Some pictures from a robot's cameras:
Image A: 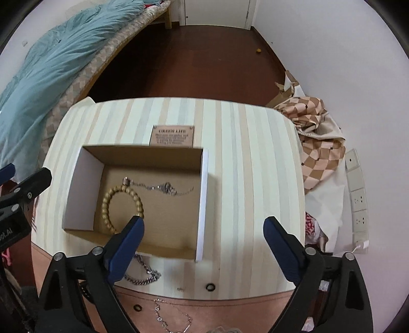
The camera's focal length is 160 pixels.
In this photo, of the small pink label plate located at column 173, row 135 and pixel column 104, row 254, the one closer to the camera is pixel column 104, row 254.
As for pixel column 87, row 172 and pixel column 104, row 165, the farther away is pixel column 104, row 165.
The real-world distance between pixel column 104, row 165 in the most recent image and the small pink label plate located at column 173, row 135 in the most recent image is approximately 5.1 in.
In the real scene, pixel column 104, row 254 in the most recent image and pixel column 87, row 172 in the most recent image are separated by 7.0 in, point to point.
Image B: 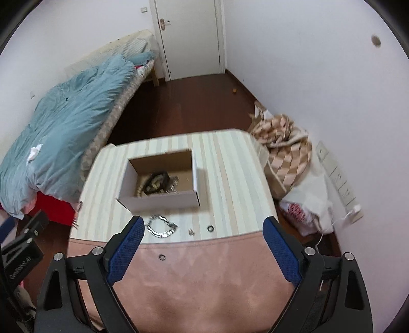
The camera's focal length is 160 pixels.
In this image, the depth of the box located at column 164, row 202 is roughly 13.0 in.
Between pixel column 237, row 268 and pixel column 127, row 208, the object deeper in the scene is pixel column 127, row 208.
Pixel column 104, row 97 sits 26.2 in from the camera.
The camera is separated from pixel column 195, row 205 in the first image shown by 8.7 in.
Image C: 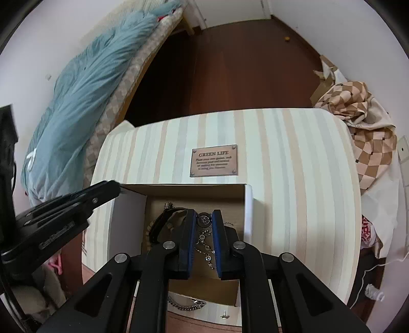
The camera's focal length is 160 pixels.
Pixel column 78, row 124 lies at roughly 13.5 in from the camera.
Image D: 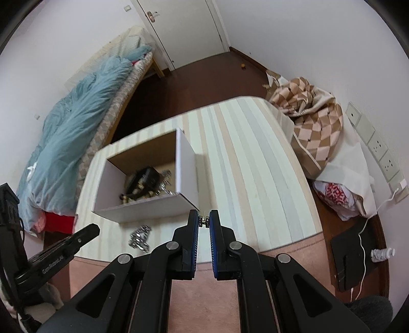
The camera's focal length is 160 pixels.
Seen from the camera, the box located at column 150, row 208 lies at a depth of 8.5 in.
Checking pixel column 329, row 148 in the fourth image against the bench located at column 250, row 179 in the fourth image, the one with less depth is the bench located at column 250, row 179 in the fourth image.
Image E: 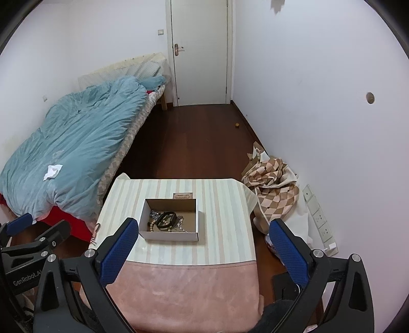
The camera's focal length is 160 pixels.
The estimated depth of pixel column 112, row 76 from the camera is 67.8 in.
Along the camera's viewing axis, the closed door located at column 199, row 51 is 69.6 in out.
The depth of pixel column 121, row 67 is 66.7 in.
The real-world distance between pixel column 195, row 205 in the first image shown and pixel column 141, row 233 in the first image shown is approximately 4.9 in.
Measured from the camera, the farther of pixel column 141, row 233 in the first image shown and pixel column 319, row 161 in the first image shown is pixel column 319, row 161 in the first image shown.
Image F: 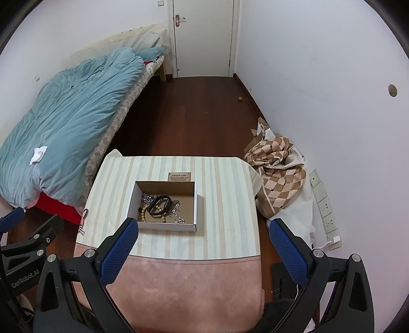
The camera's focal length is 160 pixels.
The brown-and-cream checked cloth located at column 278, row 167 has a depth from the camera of 31.6 in.
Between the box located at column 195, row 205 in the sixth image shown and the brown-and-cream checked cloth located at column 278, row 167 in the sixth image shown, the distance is 24.3 in.
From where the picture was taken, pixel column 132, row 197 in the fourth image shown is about 10.8 in away.
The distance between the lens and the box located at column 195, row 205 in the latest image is 15.0 in.
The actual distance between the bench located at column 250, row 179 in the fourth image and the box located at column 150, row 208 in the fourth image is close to 6.2 in.
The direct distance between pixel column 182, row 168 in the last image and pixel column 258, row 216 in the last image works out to 23.8 in.
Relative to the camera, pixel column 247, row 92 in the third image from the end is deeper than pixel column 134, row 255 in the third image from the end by 34.3 in.
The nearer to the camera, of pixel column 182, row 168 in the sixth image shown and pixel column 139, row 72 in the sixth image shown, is pixel column 182, row 168 in the sixth image shown.
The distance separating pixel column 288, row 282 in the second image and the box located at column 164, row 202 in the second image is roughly 12.7 in.
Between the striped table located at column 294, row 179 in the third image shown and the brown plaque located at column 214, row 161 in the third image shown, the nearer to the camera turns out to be the striped table.
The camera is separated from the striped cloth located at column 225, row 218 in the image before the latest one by 20.6 in.
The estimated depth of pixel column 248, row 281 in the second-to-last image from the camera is 14.4 in.
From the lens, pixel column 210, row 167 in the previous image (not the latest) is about 54.1 in away.
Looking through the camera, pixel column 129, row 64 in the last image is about 39.5 in away.
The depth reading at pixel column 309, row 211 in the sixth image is 27.2 in.
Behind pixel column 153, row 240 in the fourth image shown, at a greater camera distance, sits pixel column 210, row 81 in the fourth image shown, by 44.8 in.
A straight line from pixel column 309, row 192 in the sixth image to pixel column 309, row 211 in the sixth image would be 4.3 in long.
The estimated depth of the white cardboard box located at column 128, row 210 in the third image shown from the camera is 8.5 in.
